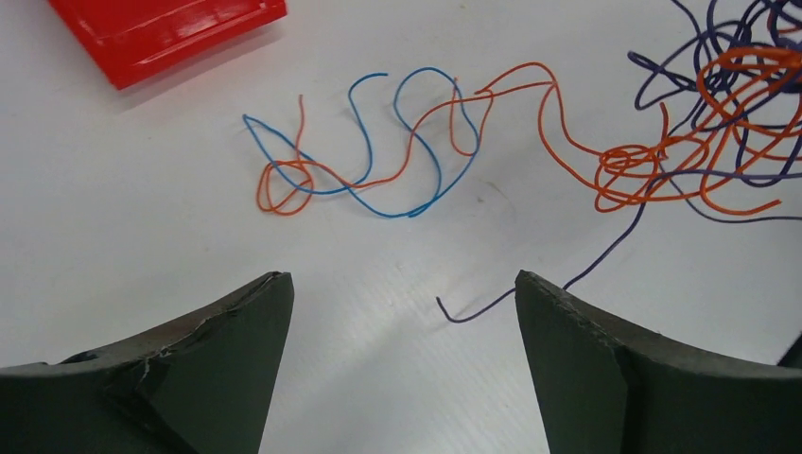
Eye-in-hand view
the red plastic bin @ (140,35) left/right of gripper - Left.
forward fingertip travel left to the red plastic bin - 15 centimeters.
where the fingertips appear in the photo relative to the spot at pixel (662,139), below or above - Below.
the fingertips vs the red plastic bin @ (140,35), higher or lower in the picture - Lower.
